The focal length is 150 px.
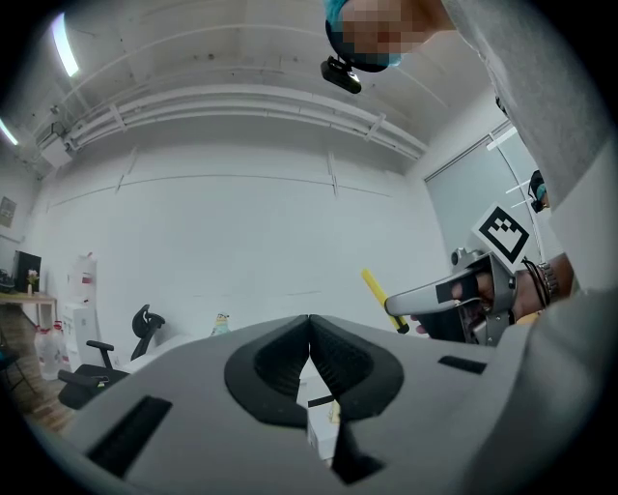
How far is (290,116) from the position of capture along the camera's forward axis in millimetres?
1160

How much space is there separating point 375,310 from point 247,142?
2200 millimetres

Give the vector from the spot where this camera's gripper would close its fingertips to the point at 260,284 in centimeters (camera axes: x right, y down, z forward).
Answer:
(-37.2, 23.7, 95.2)

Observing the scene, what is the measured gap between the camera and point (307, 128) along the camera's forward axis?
1.644 meters

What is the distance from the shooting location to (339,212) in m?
1.399

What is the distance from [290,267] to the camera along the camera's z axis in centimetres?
115.1

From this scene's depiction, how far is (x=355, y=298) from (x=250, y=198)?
1.282 metres

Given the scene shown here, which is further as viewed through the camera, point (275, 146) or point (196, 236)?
point (275, 146)

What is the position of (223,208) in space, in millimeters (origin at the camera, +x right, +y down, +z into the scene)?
(-720, -327, 1122)

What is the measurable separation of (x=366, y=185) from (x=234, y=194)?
144.5 centimetres

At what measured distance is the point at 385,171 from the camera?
1.793m

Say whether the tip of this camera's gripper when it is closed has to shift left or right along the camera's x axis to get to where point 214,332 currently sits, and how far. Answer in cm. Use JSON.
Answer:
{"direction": "left", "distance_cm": 59.5}

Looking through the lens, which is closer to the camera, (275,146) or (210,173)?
(210,173)

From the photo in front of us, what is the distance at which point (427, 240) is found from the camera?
1.562 meters

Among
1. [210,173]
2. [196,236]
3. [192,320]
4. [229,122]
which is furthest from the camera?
[229,122]

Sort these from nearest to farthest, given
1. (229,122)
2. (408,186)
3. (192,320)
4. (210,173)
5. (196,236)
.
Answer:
(192,320), (196,236), (210,173), (229,122), (408,186)

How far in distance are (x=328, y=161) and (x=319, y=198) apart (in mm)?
564

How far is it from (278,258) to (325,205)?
0.683 m

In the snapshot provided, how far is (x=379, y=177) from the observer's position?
67.43 inches

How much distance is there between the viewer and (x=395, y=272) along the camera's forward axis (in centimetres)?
139.5

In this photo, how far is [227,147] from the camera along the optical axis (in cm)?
128.7

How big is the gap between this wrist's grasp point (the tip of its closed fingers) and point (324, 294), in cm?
111.5

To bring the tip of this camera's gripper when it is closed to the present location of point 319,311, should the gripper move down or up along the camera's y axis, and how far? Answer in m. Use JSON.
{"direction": "down", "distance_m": 0.471}

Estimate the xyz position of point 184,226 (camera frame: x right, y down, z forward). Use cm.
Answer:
(-102.6, -16.6, 99.9)

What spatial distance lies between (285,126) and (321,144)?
1.763 ft

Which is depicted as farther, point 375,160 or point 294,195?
point 375,160

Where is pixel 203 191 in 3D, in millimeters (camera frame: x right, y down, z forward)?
(-944, -494, 1105)
